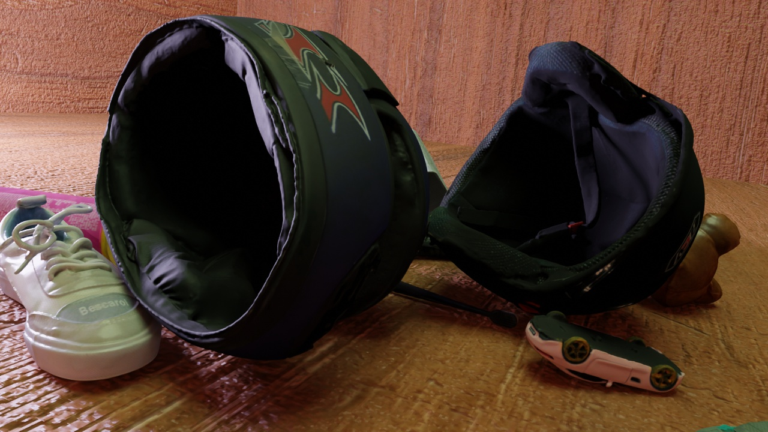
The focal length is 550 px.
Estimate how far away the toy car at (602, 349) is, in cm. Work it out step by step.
Endpoints: (524, 329), (679, 384)
Real size ≈ 12.7 cm
Size in pixels = sqrt((679 - 524)^2 + (384 - 329)^2) = 164 px
Depth = focal length * real size / size in pixels = 550 * 12.7 / 164 = 42.6 cm
